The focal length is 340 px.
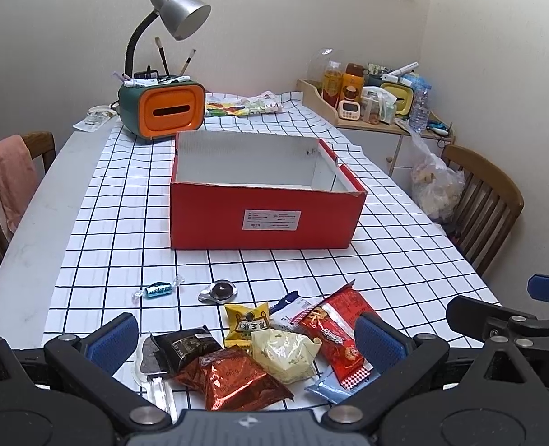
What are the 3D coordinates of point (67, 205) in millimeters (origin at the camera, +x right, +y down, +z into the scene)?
(-372, -34, 529)

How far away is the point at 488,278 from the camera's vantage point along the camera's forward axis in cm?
111.6

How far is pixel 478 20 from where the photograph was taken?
0.988 m

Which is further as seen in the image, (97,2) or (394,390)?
(97,2)

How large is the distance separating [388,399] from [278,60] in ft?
4.348

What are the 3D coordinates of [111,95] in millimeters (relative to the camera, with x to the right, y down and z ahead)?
(-586, -474, 1070)

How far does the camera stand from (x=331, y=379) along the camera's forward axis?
320mm

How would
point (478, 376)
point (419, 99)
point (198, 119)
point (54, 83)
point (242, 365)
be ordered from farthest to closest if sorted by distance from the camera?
point (419, 99), point (54, 83), point (198, 119), point (242, 365), point (478, 376)

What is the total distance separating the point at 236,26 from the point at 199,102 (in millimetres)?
497

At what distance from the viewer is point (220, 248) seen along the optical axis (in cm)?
49.8

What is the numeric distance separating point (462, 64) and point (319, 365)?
1.352 m

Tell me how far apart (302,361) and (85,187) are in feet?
1.724

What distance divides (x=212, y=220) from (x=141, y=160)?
0.348 meters

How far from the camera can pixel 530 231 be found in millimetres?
922

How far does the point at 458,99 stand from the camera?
1201 mm

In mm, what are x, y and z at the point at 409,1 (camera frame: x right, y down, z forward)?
(625, -991, 1187)

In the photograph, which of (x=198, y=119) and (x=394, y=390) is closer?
(x=394, y=390)

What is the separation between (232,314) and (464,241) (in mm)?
1154

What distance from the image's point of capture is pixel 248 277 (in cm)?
45.9

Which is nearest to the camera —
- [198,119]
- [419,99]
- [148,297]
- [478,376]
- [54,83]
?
[478,376]

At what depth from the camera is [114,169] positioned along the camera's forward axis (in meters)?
0.653

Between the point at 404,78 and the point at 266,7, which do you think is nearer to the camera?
the point at 266,7

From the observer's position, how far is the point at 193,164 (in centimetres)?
62.9
